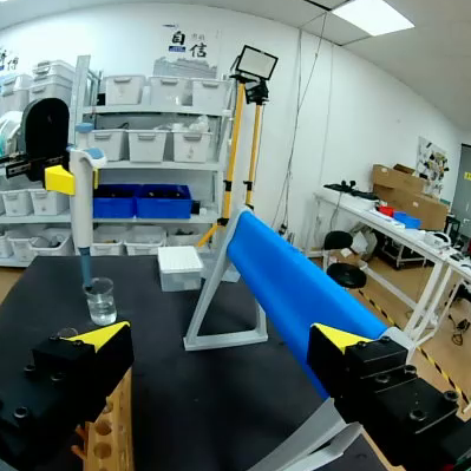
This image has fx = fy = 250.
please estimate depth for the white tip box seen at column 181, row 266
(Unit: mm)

Around 601 millimetres.

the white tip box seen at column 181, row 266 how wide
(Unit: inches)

Around 4.3 inches.

